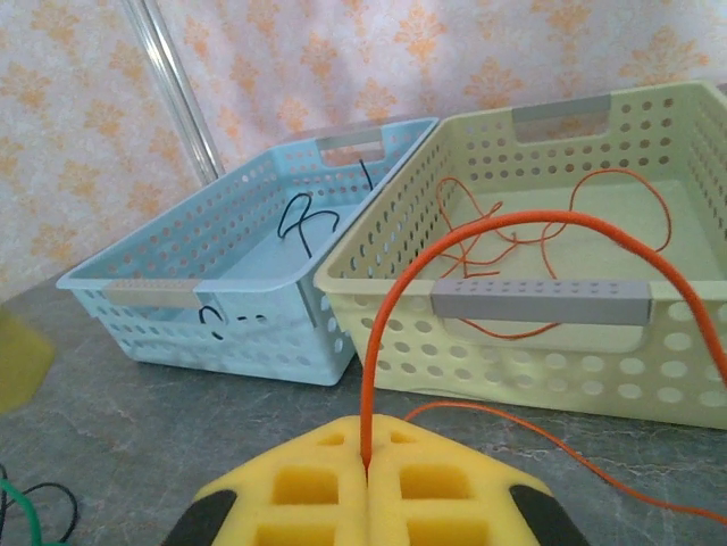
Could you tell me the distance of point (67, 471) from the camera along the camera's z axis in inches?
10.43

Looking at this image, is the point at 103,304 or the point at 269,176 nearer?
the point at 103,304

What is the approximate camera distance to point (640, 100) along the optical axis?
1.178 ft

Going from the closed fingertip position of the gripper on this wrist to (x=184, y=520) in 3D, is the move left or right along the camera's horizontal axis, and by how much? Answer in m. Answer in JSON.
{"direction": "left", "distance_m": 0.025}

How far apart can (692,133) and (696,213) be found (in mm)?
69

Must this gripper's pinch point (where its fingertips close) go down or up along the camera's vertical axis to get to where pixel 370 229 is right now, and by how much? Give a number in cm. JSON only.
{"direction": "up", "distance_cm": 6.0}

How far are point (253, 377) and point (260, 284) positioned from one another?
10.3cm

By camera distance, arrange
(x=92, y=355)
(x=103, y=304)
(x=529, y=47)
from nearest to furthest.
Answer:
1. (x=103, y=304)
2. (x=92, y=355)
3. (x=529, y=47)

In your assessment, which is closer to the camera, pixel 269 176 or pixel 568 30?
pixel 568 30

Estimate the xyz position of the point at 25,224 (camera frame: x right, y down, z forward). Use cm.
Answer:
(-44.4, -5.8, 57.0)

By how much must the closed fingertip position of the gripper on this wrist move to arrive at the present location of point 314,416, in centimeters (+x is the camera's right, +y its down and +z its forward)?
(-3.1, 4.9, 16.0)

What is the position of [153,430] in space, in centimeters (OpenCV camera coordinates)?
(-13.4, 10.1, 27.7)

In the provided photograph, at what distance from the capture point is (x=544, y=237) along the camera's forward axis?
34.9 centimetres

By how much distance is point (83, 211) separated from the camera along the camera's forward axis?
62.2cm

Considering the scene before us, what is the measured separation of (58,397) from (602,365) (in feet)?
1.213

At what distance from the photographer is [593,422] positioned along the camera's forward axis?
0.207 meters

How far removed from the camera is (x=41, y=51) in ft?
1.844

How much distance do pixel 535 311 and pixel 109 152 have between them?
0.670 metres

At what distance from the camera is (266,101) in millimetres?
623

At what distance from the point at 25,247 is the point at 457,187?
553mm

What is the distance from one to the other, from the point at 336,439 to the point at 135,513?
208mm

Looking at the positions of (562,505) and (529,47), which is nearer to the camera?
(562,505)

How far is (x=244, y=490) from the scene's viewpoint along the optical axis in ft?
0.212

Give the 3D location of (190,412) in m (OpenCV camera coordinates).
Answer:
(-0.114, 0.091, 0.283)

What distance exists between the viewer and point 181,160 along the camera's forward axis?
0.729 m

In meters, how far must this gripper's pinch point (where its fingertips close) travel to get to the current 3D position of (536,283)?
0.106

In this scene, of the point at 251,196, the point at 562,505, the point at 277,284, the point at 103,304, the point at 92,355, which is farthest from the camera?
the point at 251,196
